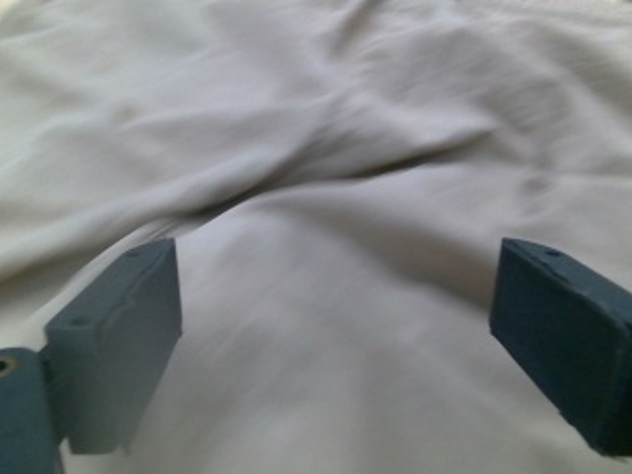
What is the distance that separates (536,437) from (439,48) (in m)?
0.217

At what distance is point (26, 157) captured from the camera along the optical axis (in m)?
0.226

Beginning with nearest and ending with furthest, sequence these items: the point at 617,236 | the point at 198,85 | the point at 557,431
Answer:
the point at 557,431 → the point at 617,236 → the point at 198,85

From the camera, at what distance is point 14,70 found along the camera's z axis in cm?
26.9

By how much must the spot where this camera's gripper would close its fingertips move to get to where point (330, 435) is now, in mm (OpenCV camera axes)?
(1, 62, 36)

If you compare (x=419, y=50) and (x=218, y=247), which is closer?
(x=218, y=247)

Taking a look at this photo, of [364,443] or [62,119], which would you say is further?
[62,119]

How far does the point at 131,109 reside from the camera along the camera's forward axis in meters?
0.246

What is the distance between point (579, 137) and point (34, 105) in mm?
307

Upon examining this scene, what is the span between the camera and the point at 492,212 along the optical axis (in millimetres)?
198

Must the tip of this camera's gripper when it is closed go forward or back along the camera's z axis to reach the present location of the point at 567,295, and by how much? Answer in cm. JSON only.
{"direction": "back", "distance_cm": 3.3}

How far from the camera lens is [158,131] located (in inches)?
9.24

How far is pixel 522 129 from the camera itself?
0.750 ft

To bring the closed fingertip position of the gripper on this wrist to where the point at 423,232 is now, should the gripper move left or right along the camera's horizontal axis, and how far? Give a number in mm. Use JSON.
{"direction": "right", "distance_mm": 43}

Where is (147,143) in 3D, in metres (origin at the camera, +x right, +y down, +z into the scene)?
(-0.093, -0.052, 0.232)

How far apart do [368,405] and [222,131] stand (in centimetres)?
16.0

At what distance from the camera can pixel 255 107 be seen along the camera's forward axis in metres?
0.242

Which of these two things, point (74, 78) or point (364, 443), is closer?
point (364, 443)

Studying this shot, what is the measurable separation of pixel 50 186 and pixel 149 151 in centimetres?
5.3

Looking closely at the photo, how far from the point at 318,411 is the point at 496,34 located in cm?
24.4

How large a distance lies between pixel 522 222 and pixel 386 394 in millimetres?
100

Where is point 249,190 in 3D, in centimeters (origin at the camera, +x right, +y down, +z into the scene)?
(-3.4, -2.3, 21.6)

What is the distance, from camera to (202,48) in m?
0.276

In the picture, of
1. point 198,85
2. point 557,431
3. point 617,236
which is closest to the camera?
point 557,431

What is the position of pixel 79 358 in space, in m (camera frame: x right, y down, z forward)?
(-0.036, 0.019, 0.064)

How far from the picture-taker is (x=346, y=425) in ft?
0.495

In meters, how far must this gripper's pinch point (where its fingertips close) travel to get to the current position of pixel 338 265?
0.074
